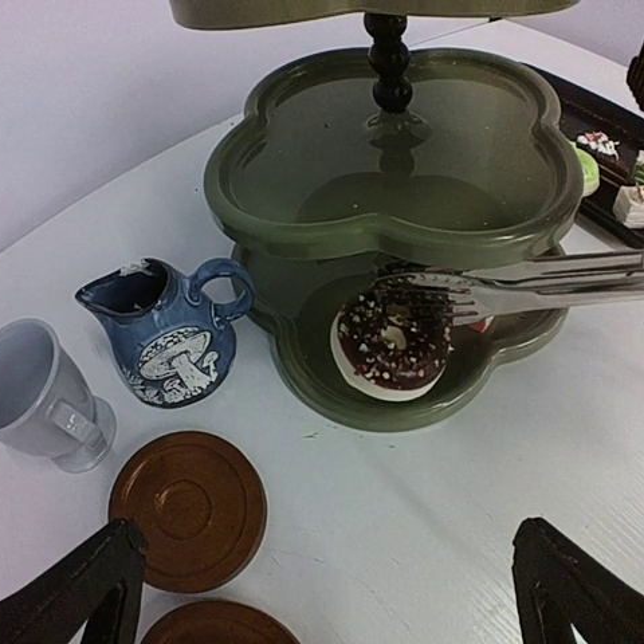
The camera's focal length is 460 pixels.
the dark blue jug approach depth from fingertips: 7.4 inches
required lateral move for the dark blue jug: Left
tool tip to the chocolate donut: 6.6 inches
